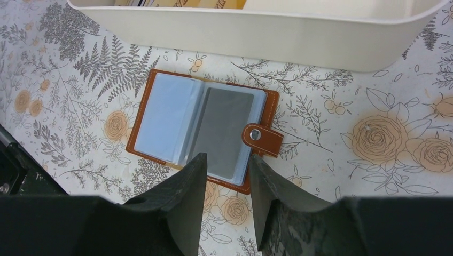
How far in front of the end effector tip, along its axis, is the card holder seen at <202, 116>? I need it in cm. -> about 8.4 cm
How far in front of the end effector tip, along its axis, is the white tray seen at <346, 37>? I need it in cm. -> about 6.9 cm
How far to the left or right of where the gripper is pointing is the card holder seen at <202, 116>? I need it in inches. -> left: 1.1 in
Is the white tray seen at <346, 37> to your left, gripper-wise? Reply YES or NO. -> NO
